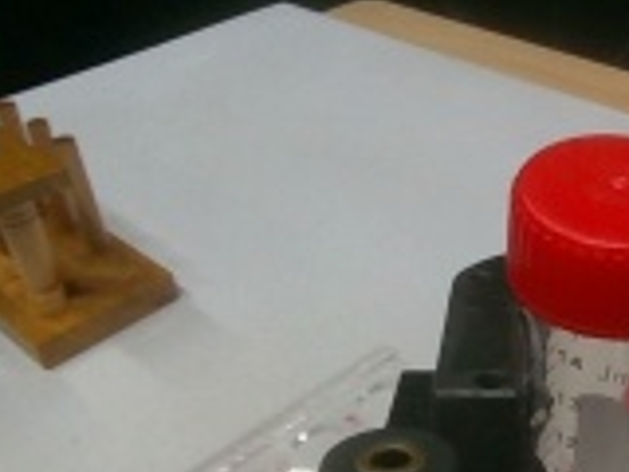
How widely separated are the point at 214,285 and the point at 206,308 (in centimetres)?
1.7

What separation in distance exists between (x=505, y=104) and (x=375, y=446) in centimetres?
52.1

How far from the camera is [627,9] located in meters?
1.589

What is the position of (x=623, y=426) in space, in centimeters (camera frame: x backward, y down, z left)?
(-7.8, 1.9, -3.0)

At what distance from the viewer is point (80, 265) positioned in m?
0.439

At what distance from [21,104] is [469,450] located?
0.628m

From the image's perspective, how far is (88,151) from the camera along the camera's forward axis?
22.80 inches

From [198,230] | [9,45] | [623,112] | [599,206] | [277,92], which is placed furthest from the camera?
[9,45]

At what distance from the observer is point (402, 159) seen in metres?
0.518

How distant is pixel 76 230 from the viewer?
456 millimetres

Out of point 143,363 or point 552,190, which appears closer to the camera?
point 552,190

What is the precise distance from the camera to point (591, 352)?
72 mm

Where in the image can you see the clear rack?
(273, 470)

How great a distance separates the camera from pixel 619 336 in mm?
70

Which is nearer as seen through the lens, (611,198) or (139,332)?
(611,198)

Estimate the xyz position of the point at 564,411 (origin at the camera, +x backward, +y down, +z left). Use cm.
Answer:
(-7.9, 1.7, -2.4)

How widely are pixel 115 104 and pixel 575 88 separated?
323 millimetres

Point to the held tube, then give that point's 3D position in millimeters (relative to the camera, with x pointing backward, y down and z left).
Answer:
[607,403], at (-76, 16, -27)

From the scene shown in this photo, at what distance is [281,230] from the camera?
18.59 inches
